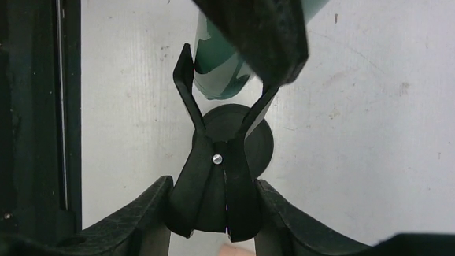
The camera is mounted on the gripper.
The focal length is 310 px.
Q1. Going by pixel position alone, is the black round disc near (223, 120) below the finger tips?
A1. no

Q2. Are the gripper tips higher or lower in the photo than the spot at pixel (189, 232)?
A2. higher

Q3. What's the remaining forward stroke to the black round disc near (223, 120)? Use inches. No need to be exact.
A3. 8

